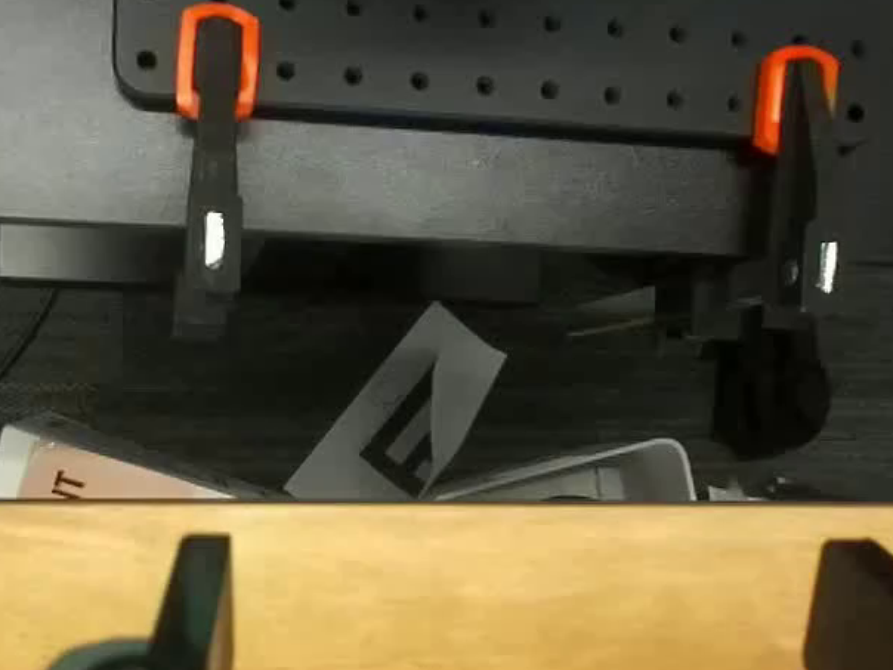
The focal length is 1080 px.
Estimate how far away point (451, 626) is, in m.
0.510
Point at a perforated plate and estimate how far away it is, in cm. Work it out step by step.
Location: (552, 22)
Endpoints: (116, 23), (878, 23)
Apparent size = 878 - 116 = 762 px
Actual size ≈ 35.9 cm
Depth = focal length × actual size / apparent size = 1080 × 35.9 / 762 = 50.9 cm
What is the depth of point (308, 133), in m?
0.488
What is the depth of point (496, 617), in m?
0.512
